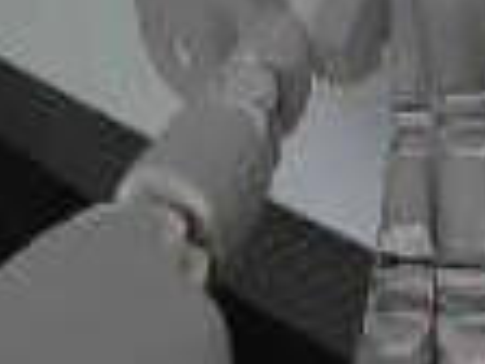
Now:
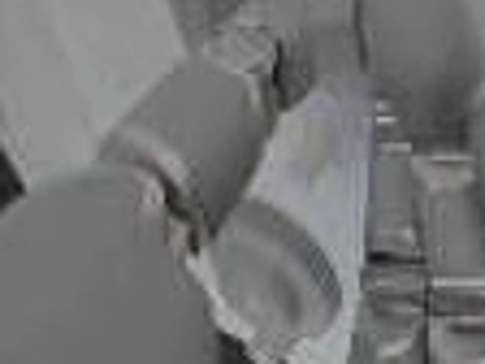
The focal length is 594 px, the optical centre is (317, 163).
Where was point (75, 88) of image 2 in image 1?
out of view
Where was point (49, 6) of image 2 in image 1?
out of view
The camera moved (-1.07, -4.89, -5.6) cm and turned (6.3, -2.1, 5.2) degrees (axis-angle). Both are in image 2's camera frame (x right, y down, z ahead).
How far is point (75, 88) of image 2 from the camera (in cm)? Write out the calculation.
Match in image 1: out of view, so can't triangulate
Depth by eye: about 23.6 cm
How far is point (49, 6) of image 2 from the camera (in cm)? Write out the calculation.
Match in image 1: out of view, so can't triangulate
Depth by eye: about 21.4 cm
